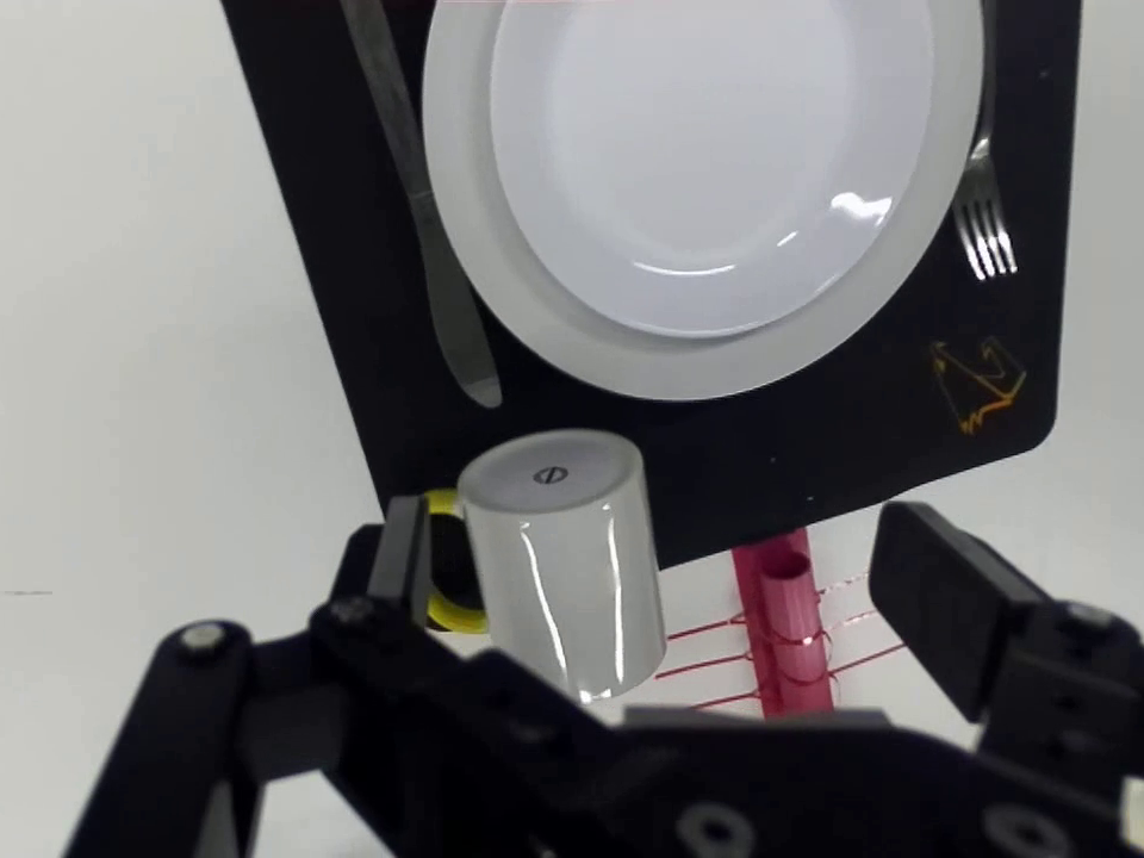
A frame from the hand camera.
the white mug at x=551, y=490 grip opening: 7.6 cm.
the white mug at x=551, y=490 tip-to-tip length: 12.2 cm.
the small white plate at x=709, y=120 / the knife at x=449, y=296 distance: 13.3 cm.
